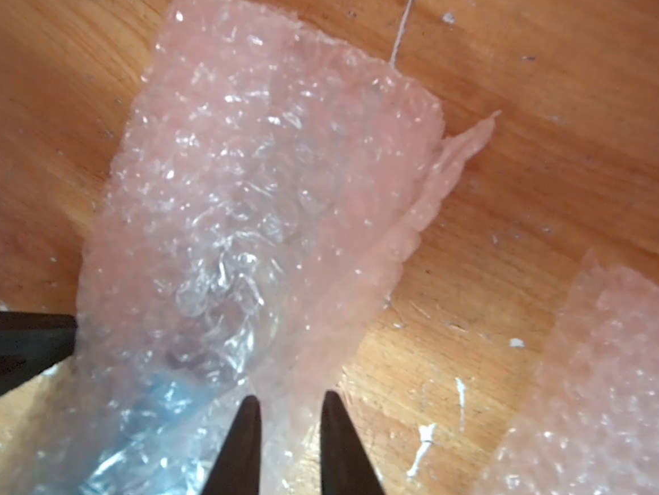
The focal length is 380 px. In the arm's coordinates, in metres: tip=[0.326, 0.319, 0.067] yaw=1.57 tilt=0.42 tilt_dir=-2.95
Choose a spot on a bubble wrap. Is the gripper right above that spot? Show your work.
Bubble wrap: pixel (287, 169)
Where the gripper would land: (306, 334)
Gap right in the image ~ -0.006 m
Gap up in the image ~ 0.058 m
Image right, in the arm's axes = (cos(yaw), sin(yaw)) = (cos(1.57), sin(1.57)) = (0.001, 1.000)
Image up, in the arm's axes = (-sin(yaw), cos(yaw)) = (-1.000, 0.001)
Move = gap right * image right + gap up * image up = -0.006 * (0.001, 1.000) + 0.058 * (-1.000, 0.001) = (-0.058, -0.006) m
Goal = tip + move = (0.326, 0.319) + (-0.058, -0.006) = (0.268, 0.313) m
Length of the move = sqrt((-0.058)**2 + (-0.006)**2) = 0.058 m
Lined up (within 0.02 m)? 0.058 >= 0.02, so no
